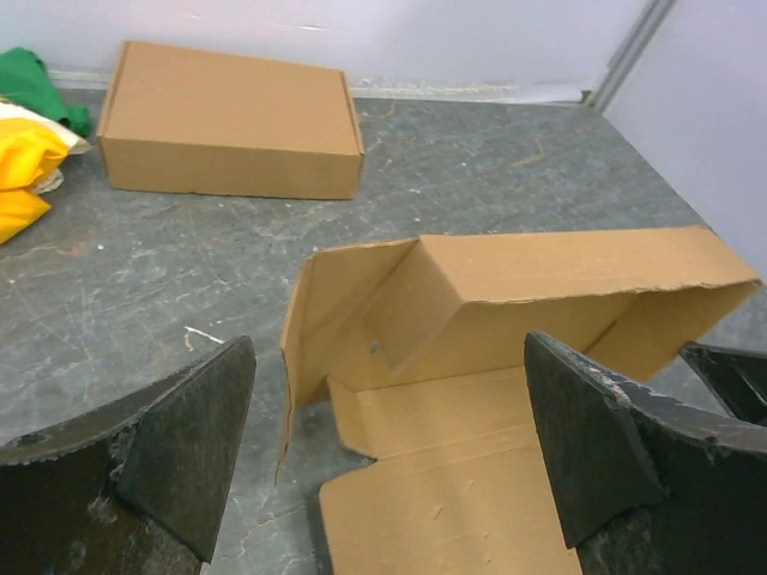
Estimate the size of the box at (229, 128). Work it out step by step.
Physical span ≈ 26.2 cm
Edge pixels: (103, 111), (362, 147)
Apparent span = √((362 - 103)² + (147 - 111)²) = 261 px
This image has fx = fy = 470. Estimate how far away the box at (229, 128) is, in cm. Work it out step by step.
Depth = focal length · physical span / apparent span = 470 · 26.2 / 261 = 47.2 cm
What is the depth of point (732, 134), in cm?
71.2
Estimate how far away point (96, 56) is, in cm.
55.7
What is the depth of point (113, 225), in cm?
45.4
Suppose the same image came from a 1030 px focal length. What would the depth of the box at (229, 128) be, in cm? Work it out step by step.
Depth = focal length · physical span / apparent span = 1030 · 26.2 / 261 = 103.4 cm
